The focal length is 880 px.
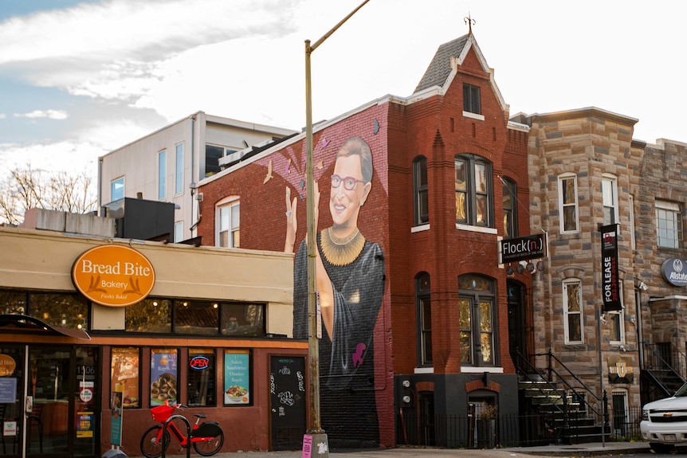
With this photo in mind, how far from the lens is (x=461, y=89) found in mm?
26141

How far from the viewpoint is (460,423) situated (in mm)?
24109

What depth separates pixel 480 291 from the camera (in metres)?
25.8

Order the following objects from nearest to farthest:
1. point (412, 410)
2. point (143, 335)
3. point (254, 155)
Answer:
point (143, 335), point (412, 410), point (254, 155)

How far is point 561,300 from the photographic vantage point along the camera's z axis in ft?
92.6

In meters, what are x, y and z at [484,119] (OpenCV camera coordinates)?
(4.22, -3.27, 26.52)

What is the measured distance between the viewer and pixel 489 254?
25859 millimetres

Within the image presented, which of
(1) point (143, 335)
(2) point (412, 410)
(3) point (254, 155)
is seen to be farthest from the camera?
(3) point (254, 155)

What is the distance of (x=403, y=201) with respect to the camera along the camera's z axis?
26.2 metres

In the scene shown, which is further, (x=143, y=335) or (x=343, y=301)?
(x=343, y=301)

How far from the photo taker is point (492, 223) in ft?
86.3

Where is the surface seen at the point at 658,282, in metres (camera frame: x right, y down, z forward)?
(11.11, 1.88, 31.17)

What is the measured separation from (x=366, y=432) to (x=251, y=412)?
5.49 meters

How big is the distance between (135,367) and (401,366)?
827 cm

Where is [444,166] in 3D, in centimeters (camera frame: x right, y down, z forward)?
(288, -180, 2527)

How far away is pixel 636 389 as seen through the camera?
28109mm

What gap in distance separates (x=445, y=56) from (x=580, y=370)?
34.5ft

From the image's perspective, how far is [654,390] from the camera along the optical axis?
2956 centimetres

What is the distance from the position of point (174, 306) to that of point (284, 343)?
304 centimetres

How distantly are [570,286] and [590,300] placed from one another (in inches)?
34.3

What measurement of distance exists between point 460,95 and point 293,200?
7252 mm

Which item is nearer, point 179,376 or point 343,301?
point 179,376
